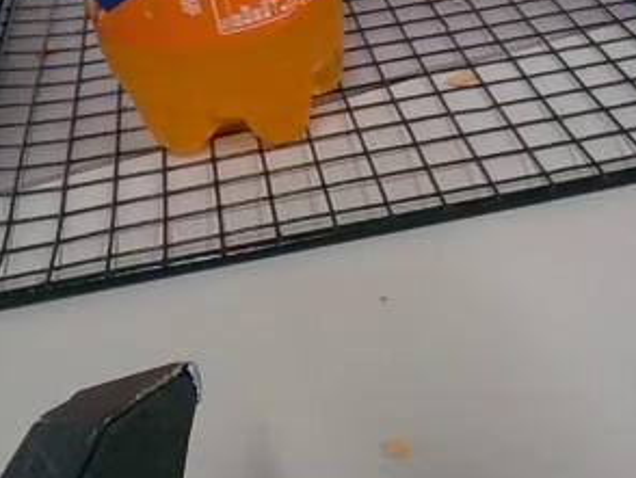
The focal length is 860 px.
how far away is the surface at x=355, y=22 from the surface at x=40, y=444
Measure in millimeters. 241 mm
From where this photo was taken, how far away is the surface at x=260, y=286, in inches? 7.7 in
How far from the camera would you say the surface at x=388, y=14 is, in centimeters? 30.1 cm
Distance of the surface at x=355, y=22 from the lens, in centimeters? 29.7 cm
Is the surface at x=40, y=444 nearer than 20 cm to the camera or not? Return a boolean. true
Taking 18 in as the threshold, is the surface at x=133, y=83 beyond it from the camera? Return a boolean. false
